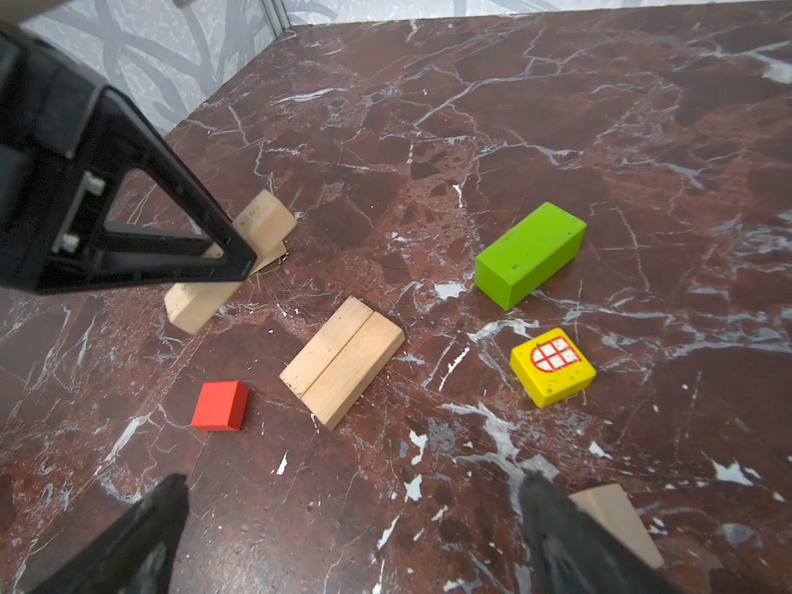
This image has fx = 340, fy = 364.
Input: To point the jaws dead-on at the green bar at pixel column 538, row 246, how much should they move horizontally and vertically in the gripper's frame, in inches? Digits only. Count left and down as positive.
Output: (-4.7, -0.9)
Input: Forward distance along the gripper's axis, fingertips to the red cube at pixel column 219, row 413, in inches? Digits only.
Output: 4.4
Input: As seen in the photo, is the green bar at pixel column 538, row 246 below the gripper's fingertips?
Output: nope
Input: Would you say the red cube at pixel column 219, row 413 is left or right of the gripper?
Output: left
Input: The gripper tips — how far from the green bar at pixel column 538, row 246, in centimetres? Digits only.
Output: 18.1
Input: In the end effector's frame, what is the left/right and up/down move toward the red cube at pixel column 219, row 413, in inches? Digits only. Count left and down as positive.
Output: (3.4, 3.2)
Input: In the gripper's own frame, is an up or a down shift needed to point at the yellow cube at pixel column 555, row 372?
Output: down
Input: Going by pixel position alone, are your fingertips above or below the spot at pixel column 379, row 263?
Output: below
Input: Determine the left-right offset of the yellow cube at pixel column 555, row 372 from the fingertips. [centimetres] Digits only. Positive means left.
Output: -11.0
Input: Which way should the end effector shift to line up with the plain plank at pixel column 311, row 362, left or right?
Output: left
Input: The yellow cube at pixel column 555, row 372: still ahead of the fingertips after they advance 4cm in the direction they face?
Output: yep
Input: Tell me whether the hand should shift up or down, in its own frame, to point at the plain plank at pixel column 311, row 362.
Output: down
